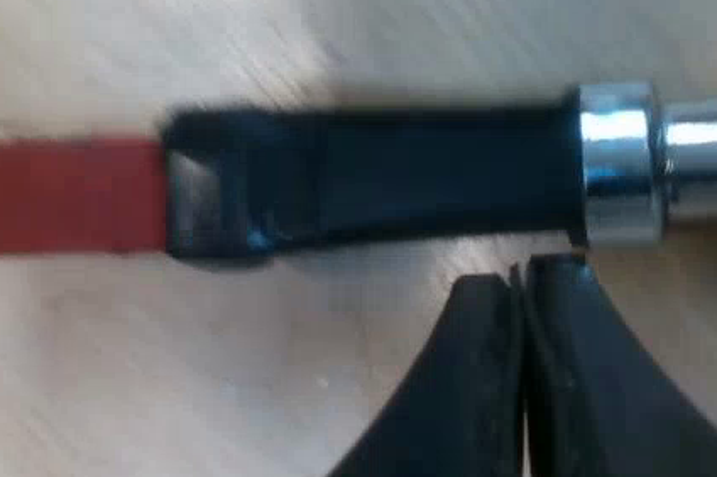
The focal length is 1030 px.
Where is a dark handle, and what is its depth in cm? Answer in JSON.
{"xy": [262, 183], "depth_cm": 15.9}
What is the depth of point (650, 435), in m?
0.077
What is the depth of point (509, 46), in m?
0.177
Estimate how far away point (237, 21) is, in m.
0.189
